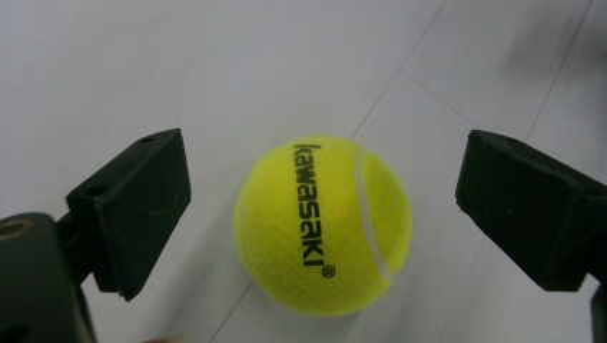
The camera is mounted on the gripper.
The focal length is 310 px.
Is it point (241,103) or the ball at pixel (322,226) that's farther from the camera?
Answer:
It's point (241,103).
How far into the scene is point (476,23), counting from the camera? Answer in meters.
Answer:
0.217 meters.
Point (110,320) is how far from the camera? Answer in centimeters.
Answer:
Maybe 12.5 centimeters.
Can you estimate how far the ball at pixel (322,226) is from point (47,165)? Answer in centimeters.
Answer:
12.9 centimeters or so.
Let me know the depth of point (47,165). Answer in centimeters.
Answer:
Estimated at 13.6 centimeters.
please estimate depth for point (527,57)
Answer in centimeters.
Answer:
That's 21.7 centimeters.
